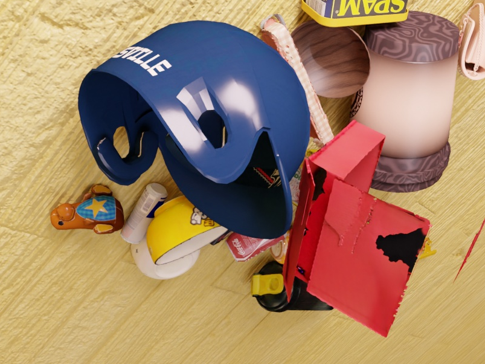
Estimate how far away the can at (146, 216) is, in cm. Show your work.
Opposite edges: (160, 184), (127, 242)
Physical size ≈ 9.7 cm
Apparent size = √((160 − 127)² + (242 − 184)²) = 67 px
Focal length ≈ 550 px
Distance = focal length × physical size / apparent size = 550 × 9.7 / 67 = 79.6 cm
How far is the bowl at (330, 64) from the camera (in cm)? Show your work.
Opposite edges: (299, 55), (369, 56)
Physical size ≈ 9.5 cm
Apparent size = √((369 − 299)² + (56 − 55)²) = 70 px
Distance = focal length × physical size / apparent size = 550 × 9.5 / 70 = 74.6 cm
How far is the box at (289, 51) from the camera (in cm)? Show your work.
Opposite edges: (266, 18), (329, 141)
Physical size ≈ 18.3 cm
Apparent size = √((329 − 266)² + (141 − 18)²) = 138 px
Distance = focal length × physical size / apparent size = 550 × 18.3 / 138 = 72.9 cm
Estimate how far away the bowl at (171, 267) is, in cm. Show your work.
Opposite edges: (130, 245), (196, 260)
Physical size ≈ 10.7 cm
Apparent size = √((196 − 130)² + (260 − 245)²) = 68 px
Distance = focal length × physical size / apparent size = 550 × 10.7 / 68 = 86.5 cm
